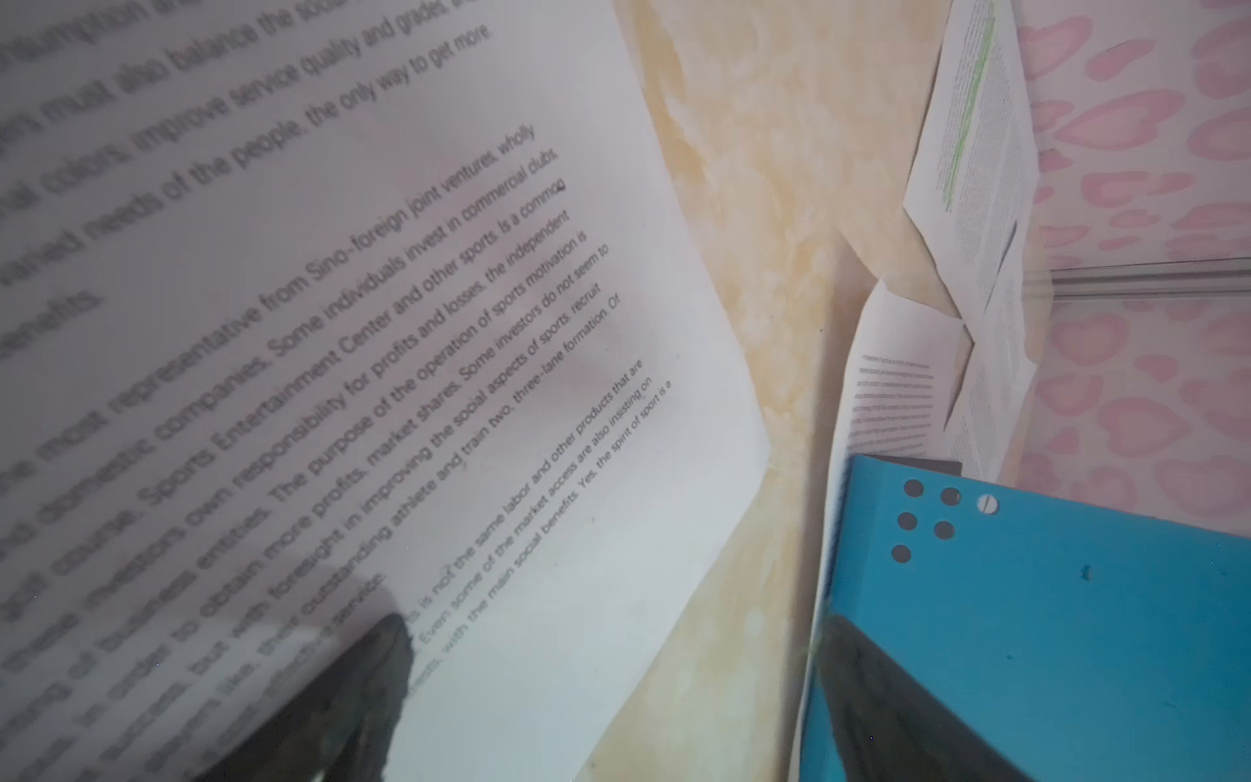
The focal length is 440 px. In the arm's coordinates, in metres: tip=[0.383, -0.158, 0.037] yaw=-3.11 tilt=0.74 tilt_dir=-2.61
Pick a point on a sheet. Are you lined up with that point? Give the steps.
Sheet: pixel (375, 381)
Spot straight below the gripper: (536, 582)
Offset right in the picture ~ -0.035 m
Offset up in the picture ~ 0.053 m
Picture right, in the arm's axes = (cos(yaw), sin(yaw)) = (cos(-3.11), sin(-3.11)) = (-1.000, -0.032)
Picture up, in the arm's axes = (-sin(yaw), cos(yaw)) = (0.032, -1.000)
Move = offset right * picture right + offset up * picture up = -0.035 * (-1.000, -0.032) + 0.053 * (0.032, -1.000) = (0.037, -0.052) m
New position = tip + move = (0.383, -0.158) + (0.037, -0.052) = (0.420, -0.210) m
Length of the move = sqrt(0.037**2 + (-0.052)**2) = 0.064 m
Lined up (within 0.02 m)? 0.064 >= 0.02, so no
